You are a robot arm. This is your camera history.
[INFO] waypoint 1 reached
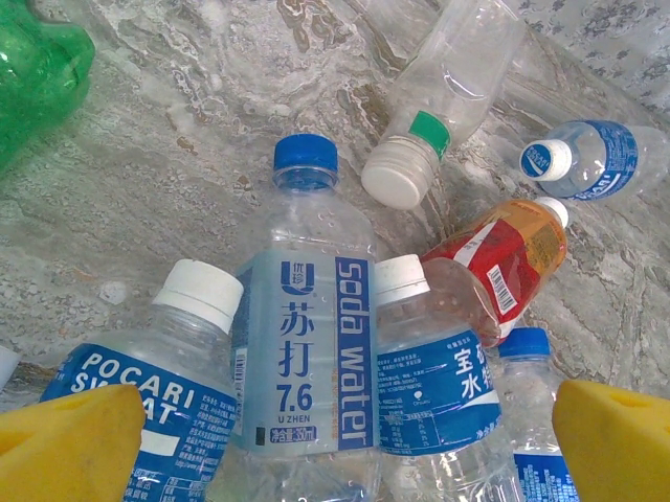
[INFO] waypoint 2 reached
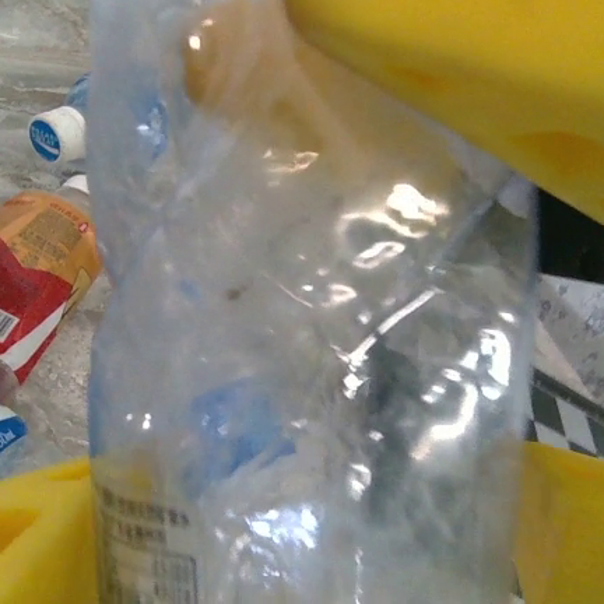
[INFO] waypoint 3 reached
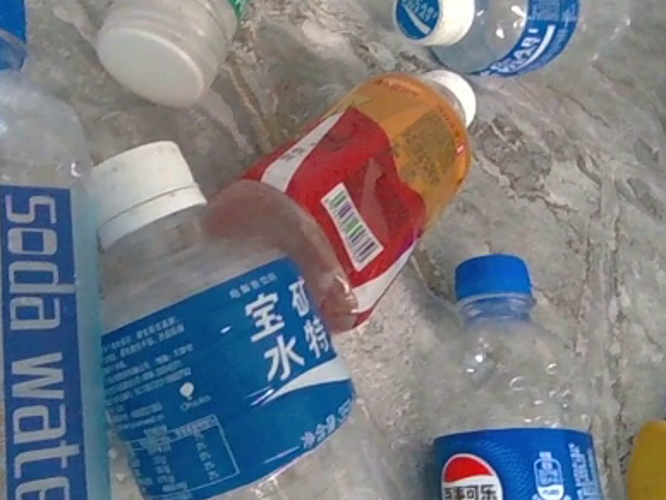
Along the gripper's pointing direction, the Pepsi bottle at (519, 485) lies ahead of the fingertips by 9.3 centimeters.
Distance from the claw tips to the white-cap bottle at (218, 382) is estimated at 6.7 centimeters.
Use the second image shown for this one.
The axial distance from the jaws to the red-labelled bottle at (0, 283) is 13.1 centimeters.
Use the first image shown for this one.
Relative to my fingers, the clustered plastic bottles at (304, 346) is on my left.
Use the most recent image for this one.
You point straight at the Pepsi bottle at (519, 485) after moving 7.7 centimeters right and 10.5 centimeters down.
